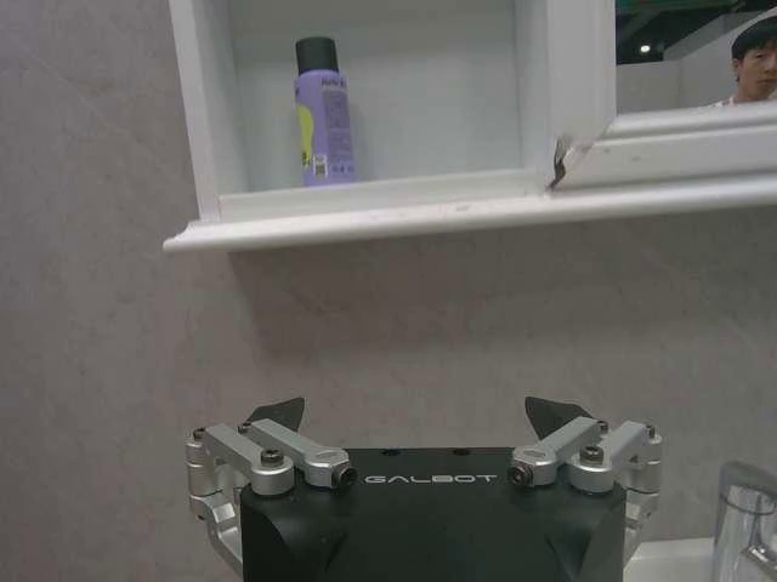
The real-world width of the black cap at (317, 51) is close to 32 millimeters.
In the real scene, the purple bottle at (319, 87) and the black cap at (317, 51) are separated by 31 millimeters, point to point.
